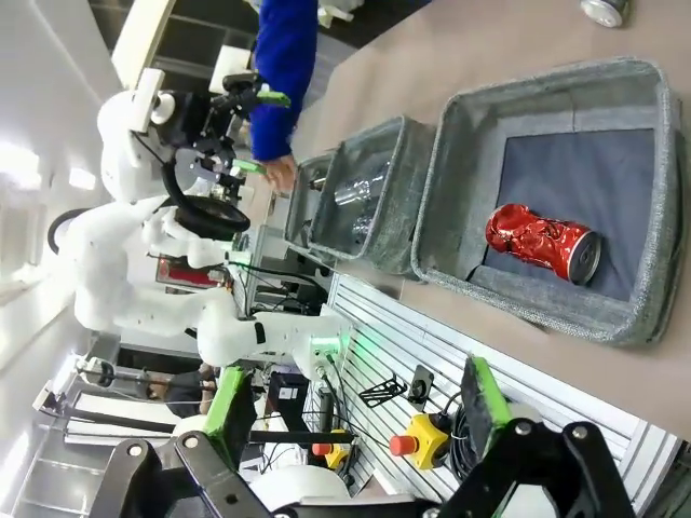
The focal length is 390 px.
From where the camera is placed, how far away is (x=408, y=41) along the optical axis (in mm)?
735

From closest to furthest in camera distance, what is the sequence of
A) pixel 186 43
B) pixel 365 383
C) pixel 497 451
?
1. pixel 497 451
2. pixel 365 383
3. pixel 186 43

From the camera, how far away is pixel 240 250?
253.8 cm

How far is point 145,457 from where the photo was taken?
83mm

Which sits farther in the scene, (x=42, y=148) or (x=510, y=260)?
(x=42, y=148)

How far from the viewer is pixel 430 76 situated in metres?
0.637

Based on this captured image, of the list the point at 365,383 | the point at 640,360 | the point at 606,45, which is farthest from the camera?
the point at 365,383

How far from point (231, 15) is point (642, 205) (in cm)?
550.0

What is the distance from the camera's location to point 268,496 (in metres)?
0.316

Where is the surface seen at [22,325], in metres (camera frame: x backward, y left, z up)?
(-2.401, 2.646, -0.472)

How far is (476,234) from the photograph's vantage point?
1.524ft

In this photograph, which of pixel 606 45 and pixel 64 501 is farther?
pixel 64 501

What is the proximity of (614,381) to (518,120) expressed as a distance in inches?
12.16

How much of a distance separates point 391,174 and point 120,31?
531.0 centimetres

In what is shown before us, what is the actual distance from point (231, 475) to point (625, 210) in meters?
0.365

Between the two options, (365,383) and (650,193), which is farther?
(365,383)

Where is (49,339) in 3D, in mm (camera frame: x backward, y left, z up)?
(-3081, 2963, -717)

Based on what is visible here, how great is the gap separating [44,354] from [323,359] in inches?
137.43

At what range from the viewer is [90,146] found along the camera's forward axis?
355.3 centimetres

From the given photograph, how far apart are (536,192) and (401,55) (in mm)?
525

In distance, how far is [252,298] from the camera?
93.90 inches

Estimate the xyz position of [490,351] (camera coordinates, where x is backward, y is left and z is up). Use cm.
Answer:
(-59.7, -23.5, -13.6)

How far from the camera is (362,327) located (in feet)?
3.288
